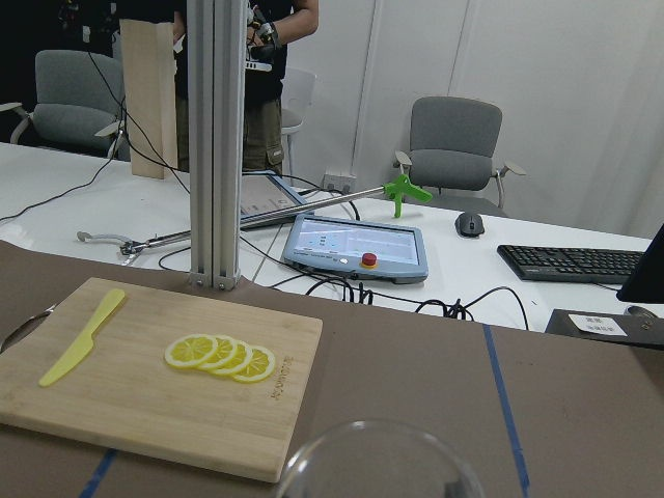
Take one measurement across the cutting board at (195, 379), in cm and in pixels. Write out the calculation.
Actual size ≈ 32.3 cm
Opposite edges: (20, 341), (300, 402)
Apparent size = √((300 − 20)² + (402 − 341)²) = 287 px
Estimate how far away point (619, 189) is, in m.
2.264
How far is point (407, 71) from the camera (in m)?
2.360
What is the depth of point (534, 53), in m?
2.275
